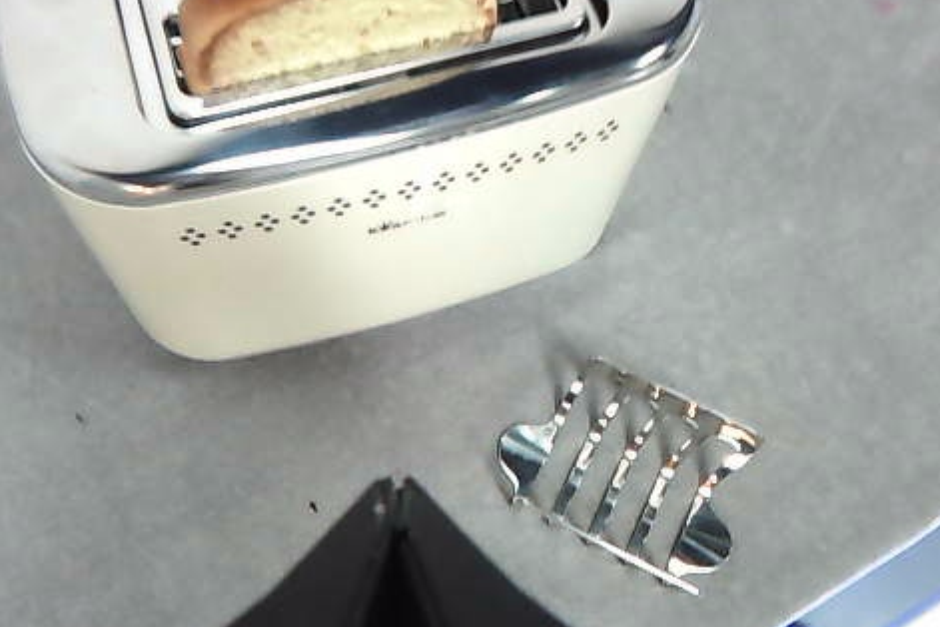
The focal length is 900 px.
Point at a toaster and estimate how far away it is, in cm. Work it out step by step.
Position in the image: (346, 202)
Endpoints: (20, 136), (698, 0)
Span in pixels = √((698 − 20)² + (136 − 0)²) = 692 px
Real span ≈ 23.6 cm
Distance = focal length × real span ÷ span in pixels = 900 × 23.6 ÷ 692 = 30.7 cm
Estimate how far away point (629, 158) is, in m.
0.38
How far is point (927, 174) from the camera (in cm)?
50.7
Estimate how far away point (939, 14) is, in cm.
54.8
